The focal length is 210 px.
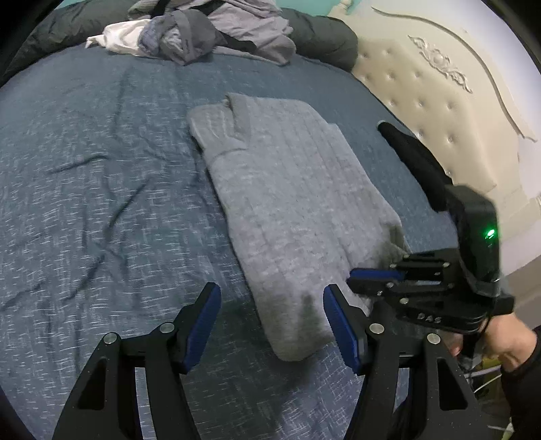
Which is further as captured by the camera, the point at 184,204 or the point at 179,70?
the point at 179,70

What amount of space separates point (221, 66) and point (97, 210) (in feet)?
1.460

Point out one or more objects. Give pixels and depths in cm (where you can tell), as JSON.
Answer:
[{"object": "black garment", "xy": [416, 162], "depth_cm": 46.2}, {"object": "cream tufted headboard", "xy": [439, 101]}, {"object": "blue-grey bedspread", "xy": [101, 202], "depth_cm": 15.2}, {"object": "grey sweater", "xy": [290, 210], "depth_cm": 20.3}]

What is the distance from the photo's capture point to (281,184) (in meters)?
0.220

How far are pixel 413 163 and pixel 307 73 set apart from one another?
47.5cm

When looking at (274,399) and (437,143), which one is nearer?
(274,399)

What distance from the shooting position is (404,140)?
501 mm

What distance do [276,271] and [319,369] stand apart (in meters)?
0.111

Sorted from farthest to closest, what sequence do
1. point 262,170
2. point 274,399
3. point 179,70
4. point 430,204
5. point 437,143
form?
point 437,143 → point 430,204 → point 179,70 → point 262,170 → point 274,399

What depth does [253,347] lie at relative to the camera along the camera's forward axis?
0.516 feet

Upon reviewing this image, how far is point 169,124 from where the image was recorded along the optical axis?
23.0 cm

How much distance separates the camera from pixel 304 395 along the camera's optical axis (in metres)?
0.143

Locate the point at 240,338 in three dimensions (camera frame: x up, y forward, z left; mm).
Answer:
(-97, 158, 27)

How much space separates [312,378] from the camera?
0.154 metres

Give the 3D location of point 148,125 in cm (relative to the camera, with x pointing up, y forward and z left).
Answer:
(13.5, 21.6, 16.4)

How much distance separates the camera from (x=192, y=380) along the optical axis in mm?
123

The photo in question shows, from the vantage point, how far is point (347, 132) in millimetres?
435

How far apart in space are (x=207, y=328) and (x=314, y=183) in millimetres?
202
